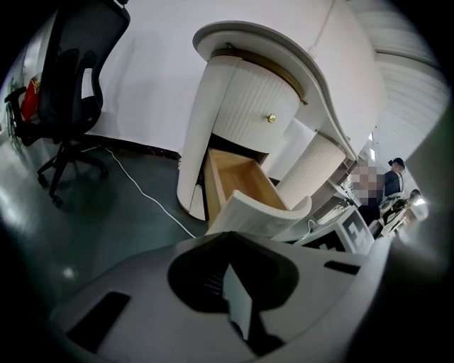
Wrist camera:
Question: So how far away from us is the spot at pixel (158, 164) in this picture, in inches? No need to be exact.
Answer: Around 29 in.

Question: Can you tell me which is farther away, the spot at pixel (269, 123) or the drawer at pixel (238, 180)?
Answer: It's the drawer at pixel (238, 180).

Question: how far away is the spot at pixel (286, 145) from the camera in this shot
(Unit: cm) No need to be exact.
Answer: Maybe 86 cm.

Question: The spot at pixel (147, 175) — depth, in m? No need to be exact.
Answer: It's roughly 0.62 m from the lens.

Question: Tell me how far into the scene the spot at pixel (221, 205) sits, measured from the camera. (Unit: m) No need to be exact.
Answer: Depth: 0.20 m.

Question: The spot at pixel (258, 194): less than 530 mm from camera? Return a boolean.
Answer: true

